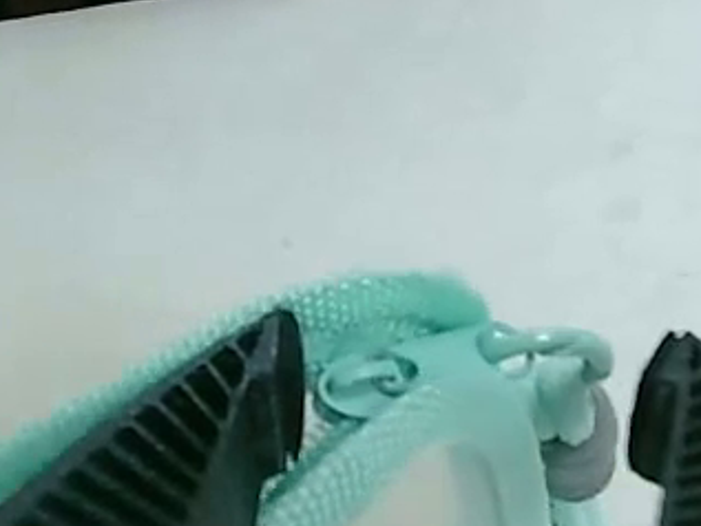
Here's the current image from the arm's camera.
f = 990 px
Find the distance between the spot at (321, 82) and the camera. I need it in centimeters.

approx. 35.5 cm

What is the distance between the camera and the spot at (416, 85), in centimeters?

approx. 34.9 cm

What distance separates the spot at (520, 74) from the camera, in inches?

approx. 13.6 in

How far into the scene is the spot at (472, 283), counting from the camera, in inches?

approx. 12.5 in

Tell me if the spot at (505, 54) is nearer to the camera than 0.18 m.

nope

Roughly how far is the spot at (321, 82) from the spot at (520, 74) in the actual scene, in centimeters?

approx. 7.1 cm

